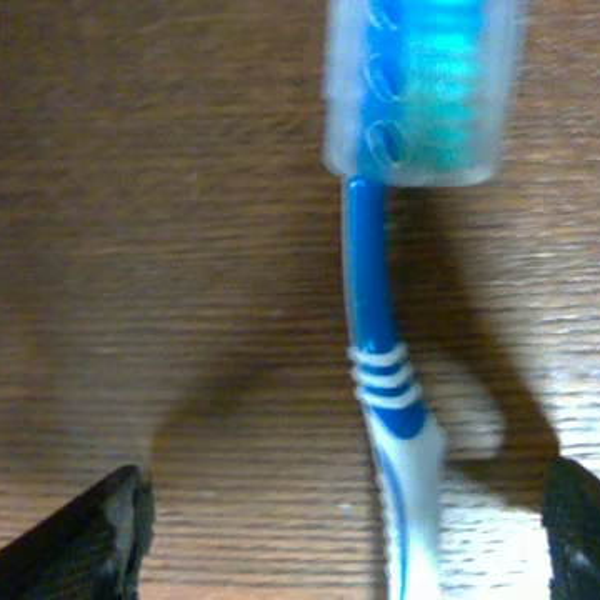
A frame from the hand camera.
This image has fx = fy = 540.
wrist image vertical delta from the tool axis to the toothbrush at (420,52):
3 in up.
